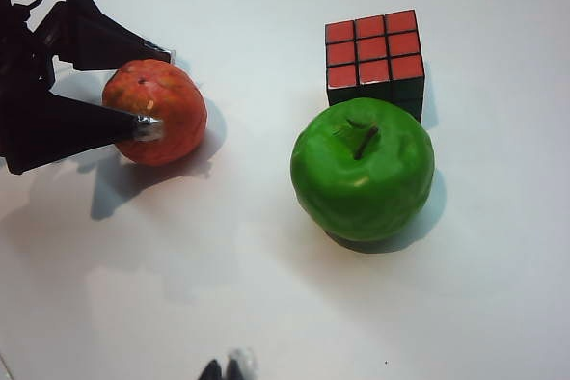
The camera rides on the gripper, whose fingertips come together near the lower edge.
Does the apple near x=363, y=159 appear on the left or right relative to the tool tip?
Right
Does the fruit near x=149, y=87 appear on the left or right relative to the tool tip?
Left
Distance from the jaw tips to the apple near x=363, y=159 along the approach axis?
144 millimeters
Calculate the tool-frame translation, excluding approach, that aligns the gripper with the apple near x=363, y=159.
Right 56 millimeters, down 21 millimeters
